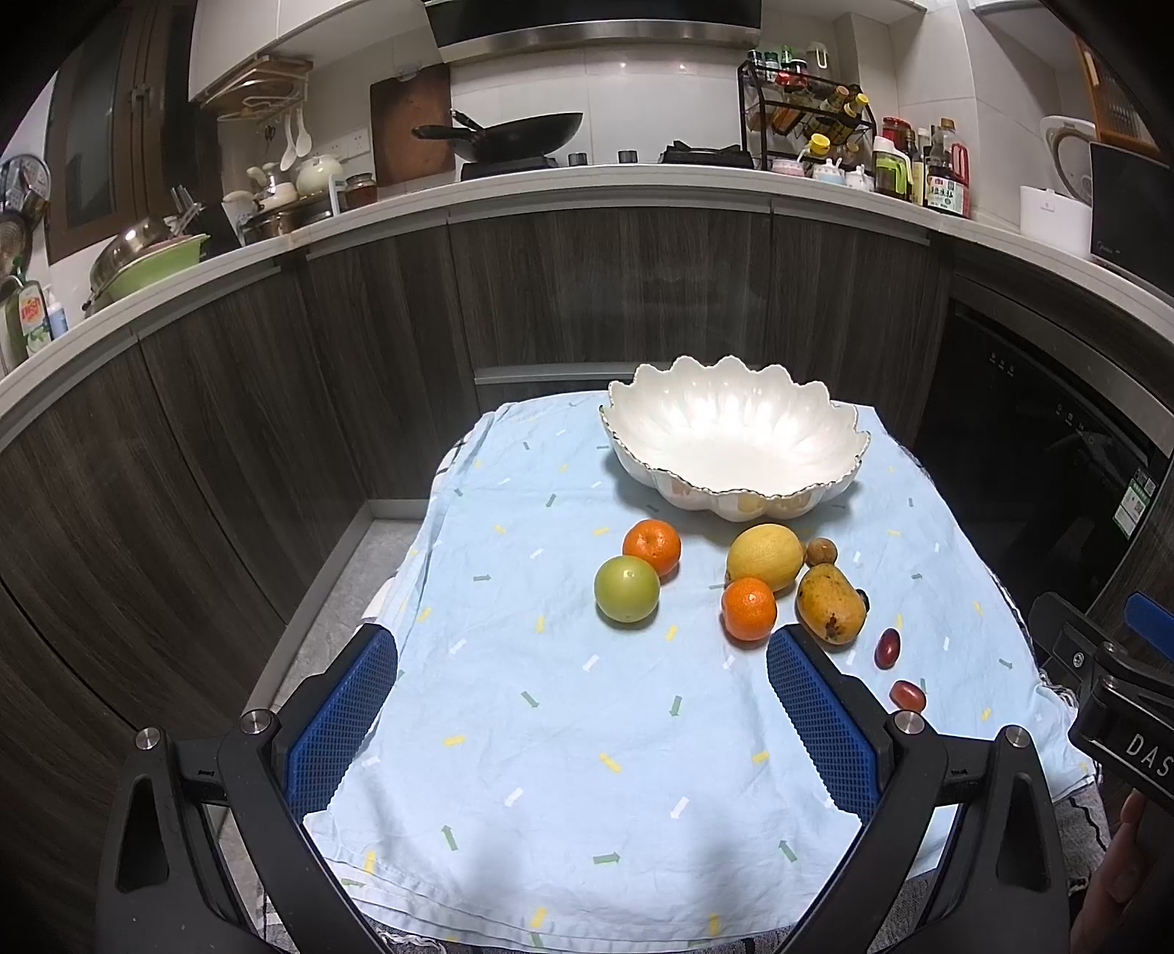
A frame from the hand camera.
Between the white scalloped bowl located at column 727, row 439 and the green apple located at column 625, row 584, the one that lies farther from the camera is the white scalloped bowl.
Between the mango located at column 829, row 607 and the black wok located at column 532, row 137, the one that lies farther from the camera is the black wok.
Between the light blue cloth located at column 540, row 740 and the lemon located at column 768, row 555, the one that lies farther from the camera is the lemon.
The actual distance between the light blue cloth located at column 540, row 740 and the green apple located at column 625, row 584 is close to 118 mm.
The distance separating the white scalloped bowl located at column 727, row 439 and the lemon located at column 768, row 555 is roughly 234 mm.
